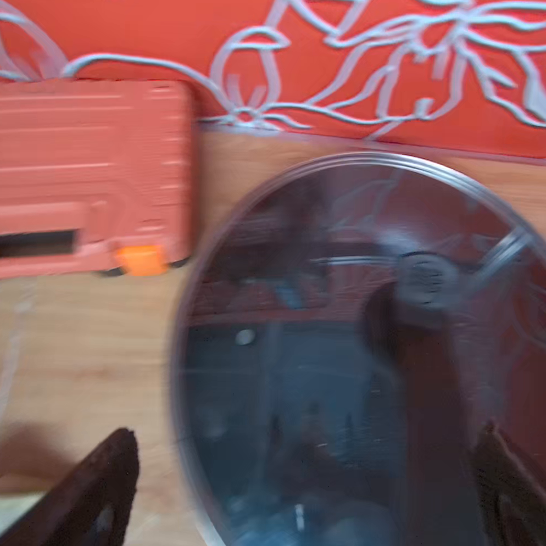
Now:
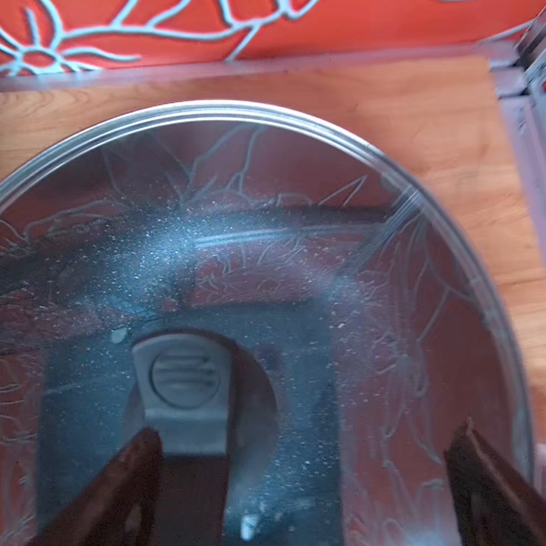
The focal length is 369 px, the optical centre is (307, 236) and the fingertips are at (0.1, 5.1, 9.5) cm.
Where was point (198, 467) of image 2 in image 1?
[440, 338]
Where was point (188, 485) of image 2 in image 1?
[434, 351]
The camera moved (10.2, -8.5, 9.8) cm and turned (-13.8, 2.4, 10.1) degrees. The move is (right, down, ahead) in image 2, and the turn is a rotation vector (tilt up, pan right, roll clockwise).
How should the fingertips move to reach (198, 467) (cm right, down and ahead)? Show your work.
Match in image 1: (440, 338)
Lens distortion: small
With the camera's turn undone = (440, 338) rotated by (13.8, -2.4, -10.1) degrees = (427, 224)
Parallax in y = 224 − 467 = -243 px
Pixels from centre = 224 − 236 = -12 px
Depth = (focal length × move down − pixels from centre × move ahead) / parallax = (369 × (-8.5) − (-12) × 9.8) / (-243) = (-3136.5 − (-117.6)) / (-243) = -3018.9 / (-243) = 12.4 cm
Right of the camera ≈ -3.7 cm
Down from the camera ≈ 7.2 cm
From the fingertips = (right, down, depth) − fingertips = (-3.7, 7.2, 12.4) − (0.1, 5.1, 9.5) = (-3.8, 2.1, 2.9) cm
Between the fingers? no
